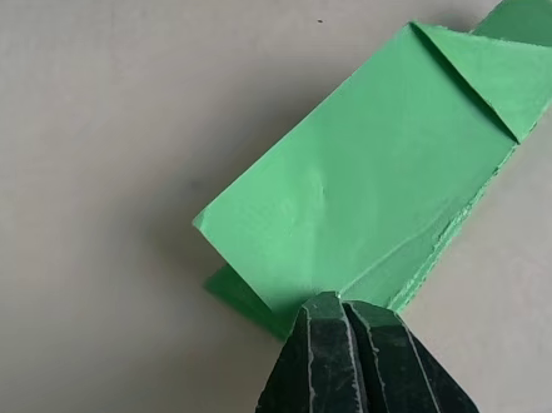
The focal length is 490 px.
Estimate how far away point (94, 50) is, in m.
0.148
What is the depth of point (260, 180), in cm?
11.0
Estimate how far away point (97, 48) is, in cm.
14.9
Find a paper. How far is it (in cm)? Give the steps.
Pixel: (349, 209)
Edges: (333, 92), (458, 229)
Apparent size = √((458 − 333)² + (229 − 92)²) = 185 px
True size ≈ 4.5 cm
Depth = focal length × true size / apparent size = 490 × 4.5 / 185 = 11.9 cm
